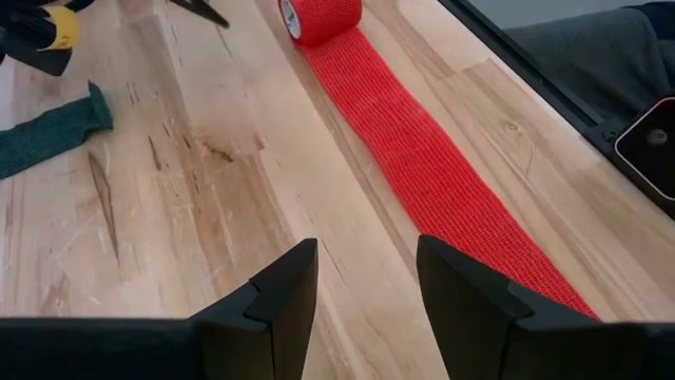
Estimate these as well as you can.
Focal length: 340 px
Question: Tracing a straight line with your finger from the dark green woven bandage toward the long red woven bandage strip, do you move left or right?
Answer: Right

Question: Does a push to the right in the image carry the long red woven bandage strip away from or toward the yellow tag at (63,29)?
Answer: Away from

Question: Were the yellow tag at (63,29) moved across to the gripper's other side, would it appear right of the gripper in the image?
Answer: Yes

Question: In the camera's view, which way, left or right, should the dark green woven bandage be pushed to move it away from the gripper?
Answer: Left

